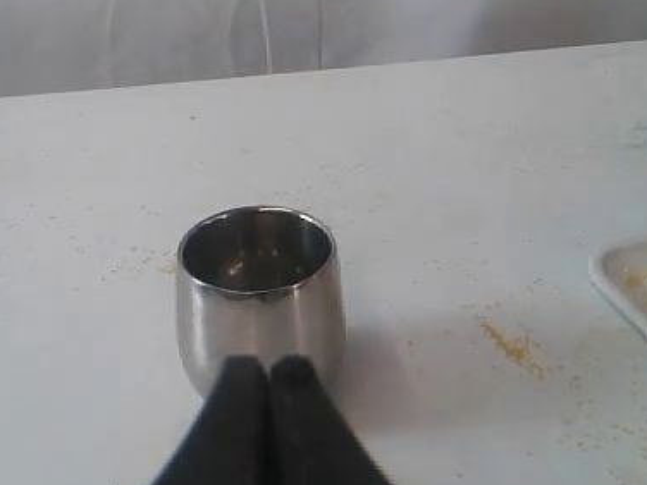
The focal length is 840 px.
(1) Identify whichever of the surface at 157,291 and the surface at 510,128 lies farther from the camera. Reply in plain English.
Solution: That's the surface at 510,128.
(2) Is the surface at 444,282 out past 11 inches from the camera? Answer yes or no.
Solution: yes
(3) How far does the camera sit from the surface at 104,480? In inches, please. Reply in plain English.
Solution: Estimated at 13.5 inches.
(4) Determine whether the surface at 250,78 is positioned at a distance of less than 67 inches from the camera. Answer yes or no.
Solution: yes
(5) Along the viewing direction, how far away is the surface at 627,286? In inches, please. Reply in plain English.
Solution: 17.8 inches, roughly.
(6) is the camera less than 30 inches away from the surface at 112,351
Answer yes or no.
Solution: yes
